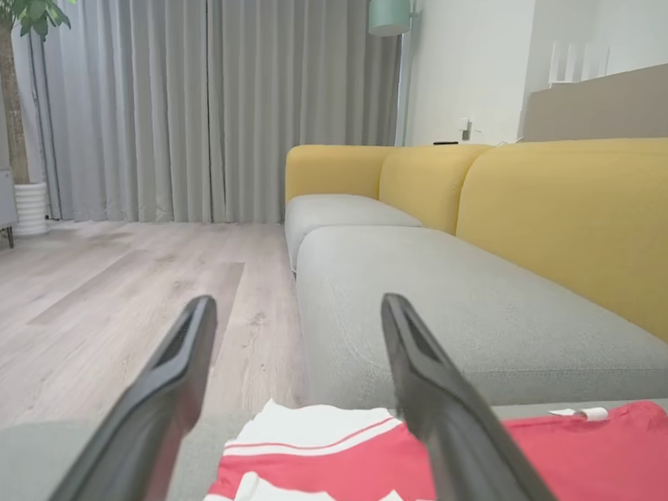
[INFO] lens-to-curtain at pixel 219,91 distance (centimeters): 340
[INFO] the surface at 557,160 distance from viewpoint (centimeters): 114
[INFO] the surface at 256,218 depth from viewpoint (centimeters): 364
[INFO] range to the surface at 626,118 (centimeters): 131
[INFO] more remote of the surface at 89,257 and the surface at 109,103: surface at 109,103
